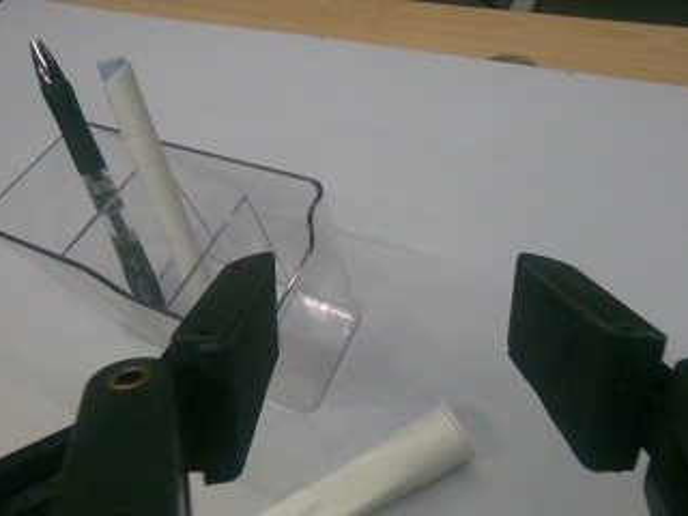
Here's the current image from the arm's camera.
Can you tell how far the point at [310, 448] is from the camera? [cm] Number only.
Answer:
21.5
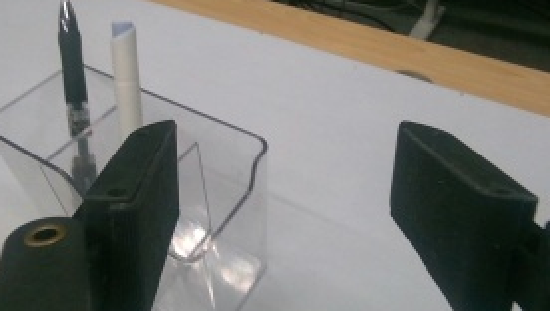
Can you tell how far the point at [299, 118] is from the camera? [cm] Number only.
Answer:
35.4
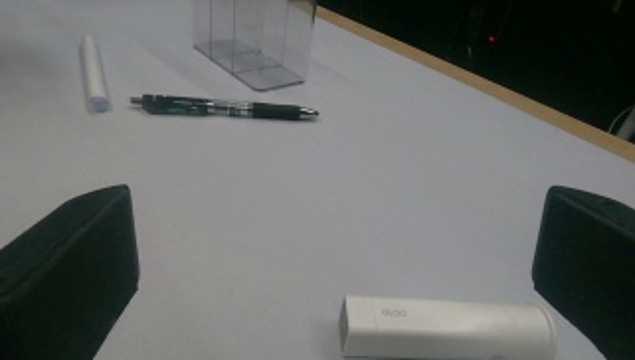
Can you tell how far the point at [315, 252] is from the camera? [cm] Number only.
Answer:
23.4
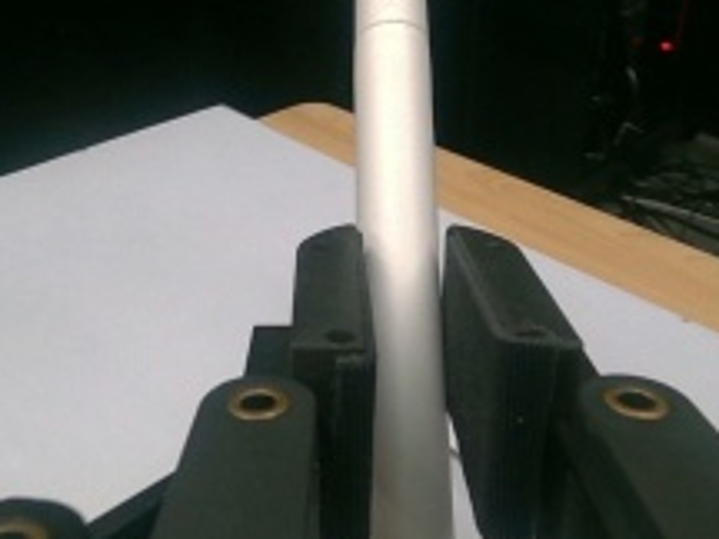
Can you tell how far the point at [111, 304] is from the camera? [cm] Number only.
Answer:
37.0
